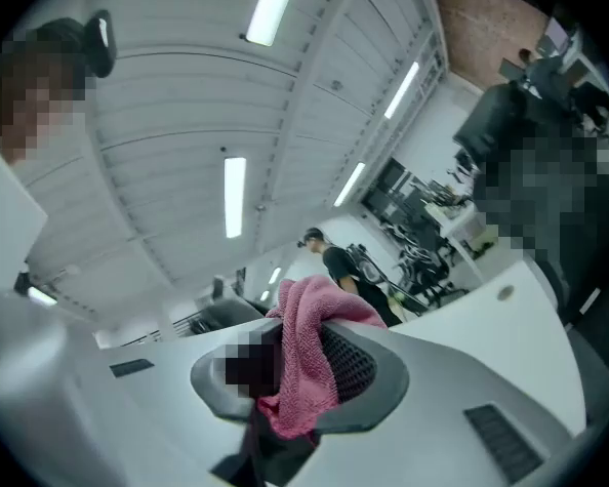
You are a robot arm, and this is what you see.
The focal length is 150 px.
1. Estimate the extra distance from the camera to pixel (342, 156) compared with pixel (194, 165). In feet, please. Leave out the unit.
5.5
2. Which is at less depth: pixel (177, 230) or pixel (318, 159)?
pixel (177, 230)
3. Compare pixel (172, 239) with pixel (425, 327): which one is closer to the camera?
pixel (425, 327)
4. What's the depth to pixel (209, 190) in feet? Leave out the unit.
5.9
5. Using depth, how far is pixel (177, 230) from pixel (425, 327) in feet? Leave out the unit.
8.9
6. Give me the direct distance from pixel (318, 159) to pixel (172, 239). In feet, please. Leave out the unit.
9.3
